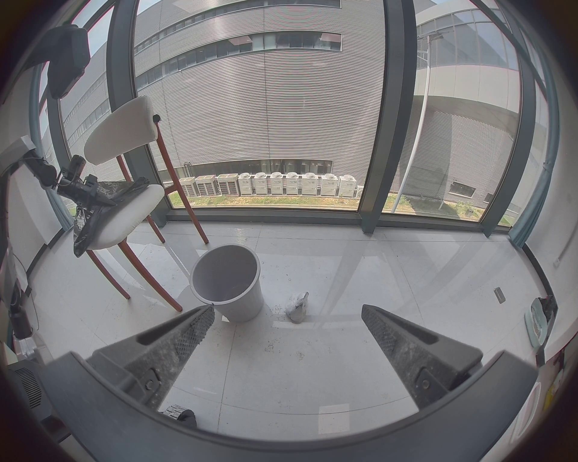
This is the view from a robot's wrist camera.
**Question:** What distance separates the spot at pixel <330, 206> from the camera, in cm? Roughly is fine.
**Answer:** approx. 98 cm

**Question:** distance camera the spot at pixel <279, 183>
Answer in cm. Roughly is fine.
**Answer:** approx. 91 cm

**Question:** From the camera's point of view, is the spot at pixel <409, 226> or the spot at pixel <233, 318> farther away?
**Answer:** the spot at pixel <409, 226>

**Question:** Could you check if the spot at pixel <275, 363> is closer to the camera than 70 cm?
**Answer:** yes

**Question:** Between the spot at pixel <193, 182> and the spot at pixel <422, 296>, which is at greater depth?
**Answer:** the spot at pixel <193, 182>

**Question:** What's the 3D distance the spot at pixel <409, 226> to the spot at pixel <279, 183>, in cm? Roughly is fine.
**Answer:** approx. 95 cm

